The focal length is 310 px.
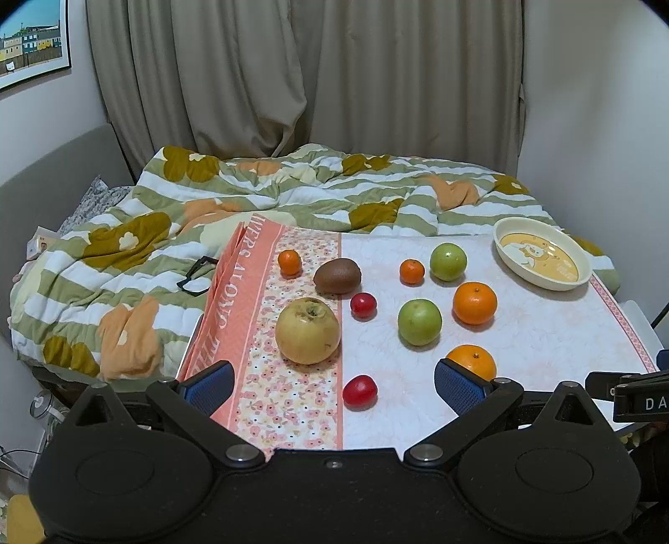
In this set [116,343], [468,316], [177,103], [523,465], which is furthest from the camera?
[177,103]

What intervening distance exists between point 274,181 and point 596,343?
1.051m

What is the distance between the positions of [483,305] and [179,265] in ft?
2.498

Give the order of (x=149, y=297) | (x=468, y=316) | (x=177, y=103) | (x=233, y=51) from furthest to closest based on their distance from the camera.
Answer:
(x=177, y=103), (x=233, y=51), (x=149, y=297), (x=468, y=316)

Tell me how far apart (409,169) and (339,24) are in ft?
2.566

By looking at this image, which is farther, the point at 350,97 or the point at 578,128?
the point at 350,97

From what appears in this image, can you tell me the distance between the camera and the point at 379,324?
38.4 centimetres

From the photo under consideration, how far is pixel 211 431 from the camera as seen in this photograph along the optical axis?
6.9cm

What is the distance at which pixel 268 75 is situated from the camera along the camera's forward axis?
3.665 feet

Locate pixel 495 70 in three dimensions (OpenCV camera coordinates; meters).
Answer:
(0.801, -1.110, 1.111)

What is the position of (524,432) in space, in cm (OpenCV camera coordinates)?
(4.7, 3.5, 6.1)

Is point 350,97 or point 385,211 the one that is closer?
point 385,211

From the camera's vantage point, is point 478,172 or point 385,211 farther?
point 478,172

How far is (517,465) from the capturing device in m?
0.050

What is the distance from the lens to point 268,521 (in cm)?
4.2

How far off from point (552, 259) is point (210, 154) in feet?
4.935

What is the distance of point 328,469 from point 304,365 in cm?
29.0

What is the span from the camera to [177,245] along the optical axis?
2.742ft

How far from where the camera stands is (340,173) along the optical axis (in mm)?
1219

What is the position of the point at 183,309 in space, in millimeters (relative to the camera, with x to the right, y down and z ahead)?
(-355, 40, 671)

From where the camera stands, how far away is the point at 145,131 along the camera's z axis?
1.267 meters

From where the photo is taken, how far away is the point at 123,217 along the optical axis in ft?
2.959

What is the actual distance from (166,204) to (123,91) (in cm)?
86.9
